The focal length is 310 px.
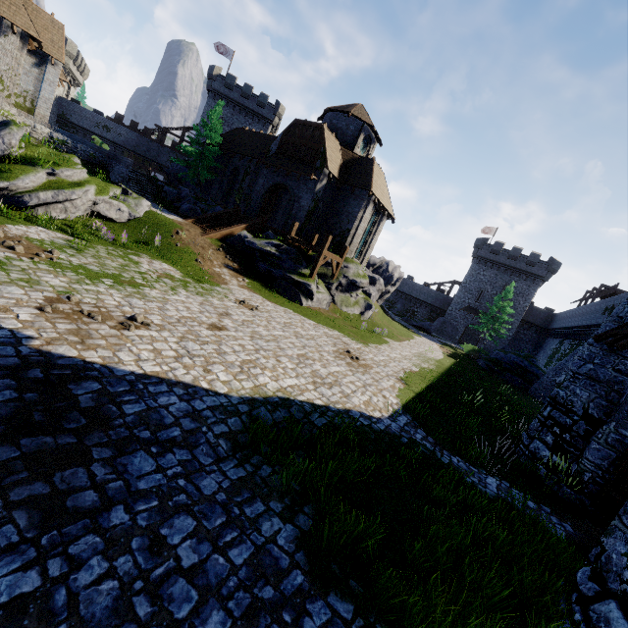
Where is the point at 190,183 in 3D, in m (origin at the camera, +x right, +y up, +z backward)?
(-12.30, 13.08, -31.36)

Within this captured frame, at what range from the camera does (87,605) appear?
2.82m

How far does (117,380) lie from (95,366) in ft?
1.64

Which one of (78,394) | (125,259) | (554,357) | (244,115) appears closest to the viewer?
(78,394)

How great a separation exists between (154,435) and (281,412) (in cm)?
292

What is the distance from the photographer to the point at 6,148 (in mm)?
13578

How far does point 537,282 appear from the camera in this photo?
46625 mm

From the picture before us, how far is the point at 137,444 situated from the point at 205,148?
114ft

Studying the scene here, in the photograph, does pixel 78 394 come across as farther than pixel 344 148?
No

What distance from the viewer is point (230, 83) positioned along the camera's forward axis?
151 feet

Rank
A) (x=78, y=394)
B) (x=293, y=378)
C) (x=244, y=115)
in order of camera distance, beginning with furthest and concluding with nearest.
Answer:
(x=244, y=115)
(x=293, y=378)
(x=78, y=394)

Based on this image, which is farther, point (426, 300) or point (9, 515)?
point (426, 300)

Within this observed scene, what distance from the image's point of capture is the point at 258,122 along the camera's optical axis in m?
48.9

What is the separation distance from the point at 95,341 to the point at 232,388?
9.48ft

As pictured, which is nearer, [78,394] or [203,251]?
[78,394]

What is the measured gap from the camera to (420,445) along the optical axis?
8.80 m

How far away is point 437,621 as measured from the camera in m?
3.92

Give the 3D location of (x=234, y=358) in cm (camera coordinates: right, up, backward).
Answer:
(-213, -119, -837)

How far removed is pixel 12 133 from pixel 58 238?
631 cm

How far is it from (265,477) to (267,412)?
5.76 ft

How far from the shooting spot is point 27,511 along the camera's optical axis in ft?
10.5

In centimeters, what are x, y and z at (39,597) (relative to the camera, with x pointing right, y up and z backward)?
(-237, -244, -271)

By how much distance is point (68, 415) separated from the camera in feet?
14.7
